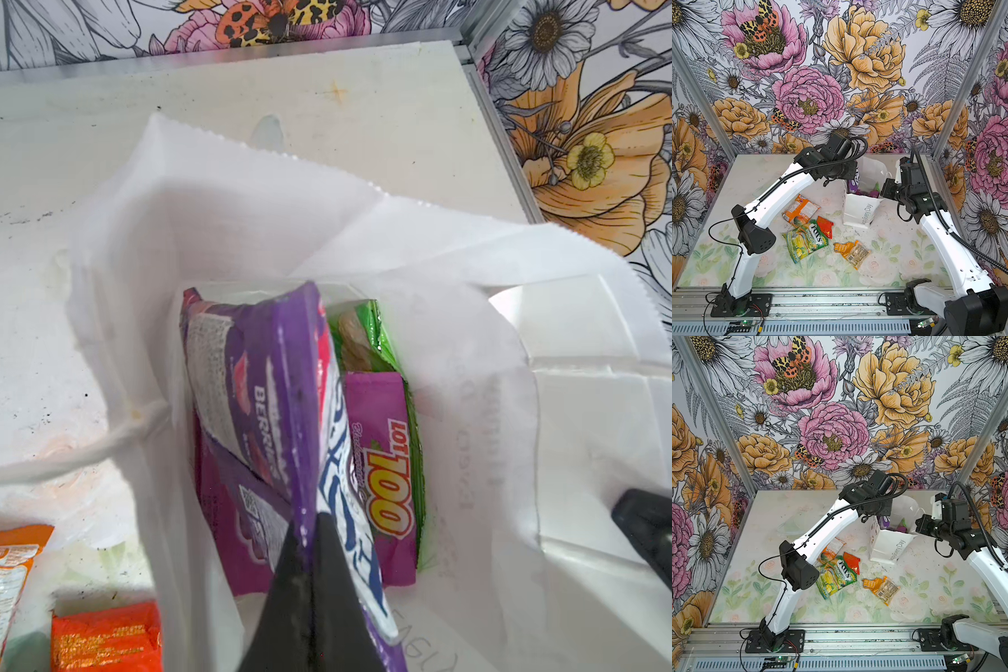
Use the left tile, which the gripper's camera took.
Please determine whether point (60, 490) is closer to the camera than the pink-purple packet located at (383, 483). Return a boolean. false
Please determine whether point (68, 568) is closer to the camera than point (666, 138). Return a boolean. true
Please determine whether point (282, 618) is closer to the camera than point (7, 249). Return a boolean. true
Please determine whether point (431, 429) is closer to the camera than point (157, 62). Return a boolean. true
